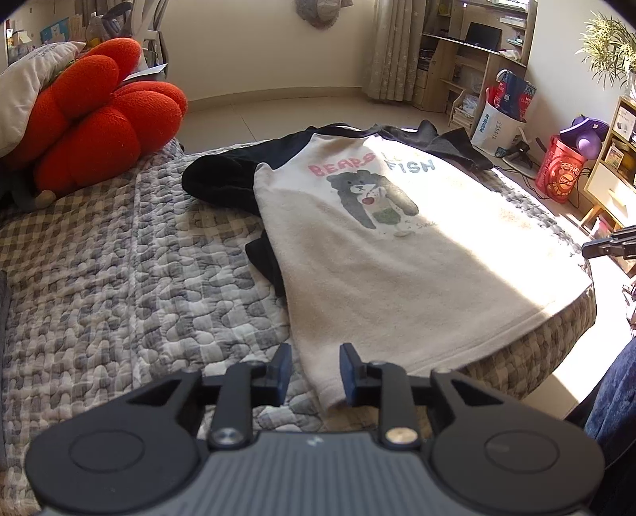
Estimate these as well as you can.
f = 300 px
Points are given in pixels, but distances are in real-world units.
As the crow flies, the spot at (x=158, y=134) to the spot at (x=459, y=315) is 51.5 cm.
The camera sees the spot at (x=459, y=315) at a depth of 23.0 cm.
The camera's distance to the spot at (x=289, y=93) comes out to 196.2 cm.
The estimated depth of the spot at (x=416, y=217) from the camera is 32.0 cm.
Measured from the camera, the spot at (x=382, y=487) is 4.4 cm away.
